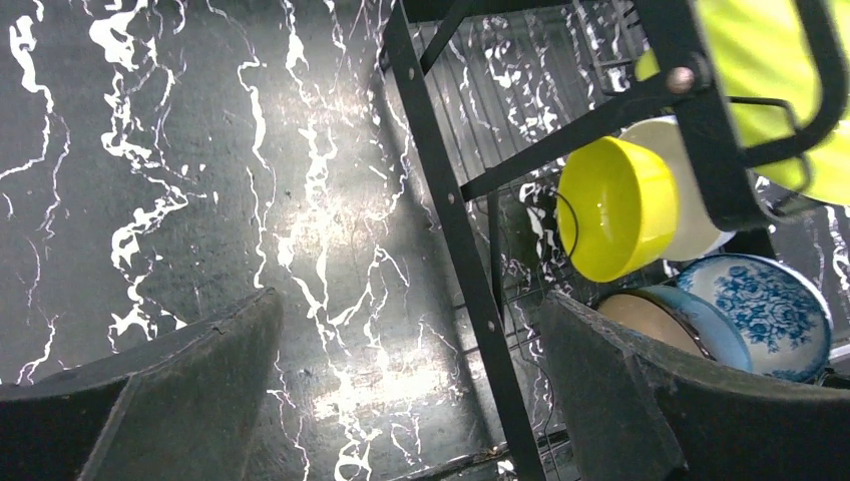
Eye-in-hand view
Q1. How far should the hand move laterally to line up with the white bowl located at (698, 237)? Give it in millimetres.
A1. right: 217 millimetres

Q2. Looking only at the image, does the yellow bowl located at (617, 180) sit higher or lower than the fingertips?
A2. higher

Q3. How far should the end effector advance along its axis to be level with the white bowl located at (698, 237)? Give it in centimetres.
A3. 13.1 centimetres

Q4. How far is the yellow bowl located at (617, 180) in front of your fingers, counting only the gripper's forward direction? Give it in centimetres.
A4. 18.9 centimetres

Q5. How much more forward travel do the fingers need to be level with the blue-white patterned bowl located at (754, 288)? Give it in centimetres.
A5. 13.8 centimetres

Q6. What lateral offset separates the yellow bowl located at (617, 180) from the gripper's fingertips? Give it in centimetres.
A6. right: 17.0 centimetres

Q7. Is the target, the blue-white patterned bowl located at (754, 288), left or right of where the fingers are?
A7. right

